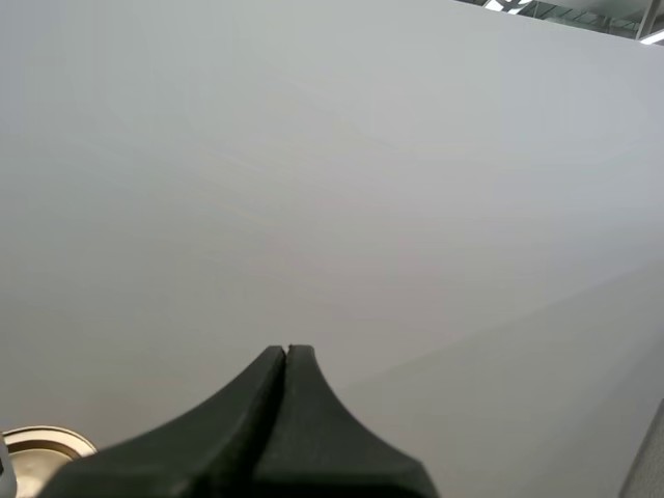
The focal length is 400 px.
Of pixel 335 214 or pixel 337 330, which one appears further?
pixel 337 330

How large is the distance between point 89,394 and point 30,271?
0.17 m

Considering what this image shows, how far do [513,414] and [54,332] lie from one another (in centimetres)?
56.8

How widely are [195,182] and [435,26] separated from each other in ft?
0.94

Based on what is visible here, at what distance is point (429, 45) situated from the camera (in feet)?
1.27

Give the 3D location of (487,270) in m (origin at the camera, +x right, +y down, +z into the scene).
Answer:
(0.169, 0.019, 0.444)

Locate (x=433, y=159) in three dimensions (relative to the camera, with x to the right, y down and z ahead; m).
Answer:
(0.101, -0.097, 0.414)

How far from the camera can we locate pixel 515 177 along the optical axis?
417mm

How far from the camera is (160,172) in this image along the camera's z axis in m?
0.43

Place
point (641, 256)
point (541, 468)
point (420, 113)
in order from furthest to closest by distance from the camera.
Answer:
point (541, 468)
point (641, 256)
point (420, 113)

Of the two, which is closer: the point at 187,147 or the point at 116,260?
the point at 187,147

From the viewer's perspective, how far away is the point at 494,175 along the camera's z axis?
1.367ft

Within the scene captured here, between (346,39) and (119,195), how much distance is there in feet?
0.95

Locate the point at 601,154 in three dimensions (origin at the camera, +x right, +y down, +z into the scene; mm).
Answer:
(274, -102, 409)

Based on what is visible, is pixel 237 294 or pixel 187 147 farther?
pixel 237 294

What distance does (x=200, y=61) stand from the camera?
15.64 inches

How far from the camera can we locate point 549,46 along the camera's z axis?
1.259 ft

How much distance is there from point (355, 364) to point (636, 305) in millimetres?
327

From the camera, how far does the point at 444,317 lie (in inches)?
18.11

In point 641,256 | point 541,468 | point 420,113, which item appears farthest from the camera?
point 541,468

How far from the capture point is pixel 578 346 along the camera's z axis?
465 millimetres

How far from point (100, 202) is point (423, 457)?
1.615ft

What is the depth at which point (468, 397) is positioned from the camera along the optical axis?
19.12 inches
